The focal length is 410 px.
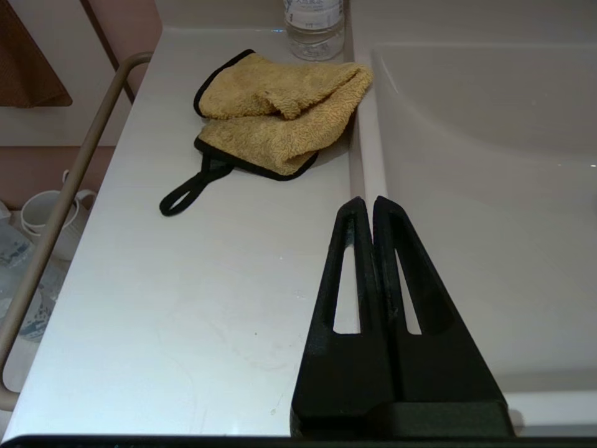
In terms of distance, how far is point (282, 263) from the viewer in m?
0.305

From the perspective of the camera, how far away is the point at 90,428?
24.8cm

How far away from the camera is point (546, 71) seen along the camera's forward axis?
15.72 inches

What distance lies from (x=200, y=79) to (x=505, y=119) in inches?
13.42

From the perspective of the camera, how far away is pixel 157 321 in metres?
0.284

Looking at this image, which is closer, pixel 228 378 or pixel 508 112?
pixel 228 378

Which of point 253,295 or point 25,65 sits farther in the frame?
point 25,65

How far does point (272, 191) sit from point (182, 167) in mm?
87

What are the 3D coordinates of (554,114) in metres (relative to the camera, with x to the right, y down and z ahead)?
(0.286, -0.123, 0.423)

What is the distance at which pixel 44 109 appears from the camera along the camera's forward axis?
69.9 cm

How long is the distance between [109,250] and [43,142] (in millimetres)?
601

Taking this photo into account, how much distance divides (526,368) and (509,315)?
44 millimetres

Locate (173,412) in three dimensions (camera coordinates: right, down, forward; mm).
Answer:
(-75, 113, 247)

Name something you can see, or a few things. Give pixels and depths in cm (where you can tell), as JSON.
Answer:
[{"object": "metal rail", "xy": [53, 224]}, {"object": "mustard-yellow towel", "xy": [280, 111], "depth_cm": 33.0}]

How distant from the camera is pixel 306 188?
346mm

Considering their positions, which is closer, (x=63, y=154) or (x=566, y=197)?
(x=566, y=197)

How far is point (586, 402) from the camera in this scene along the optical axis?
6.99 inches

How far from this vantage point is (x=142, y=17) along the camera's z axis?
54.6 cm
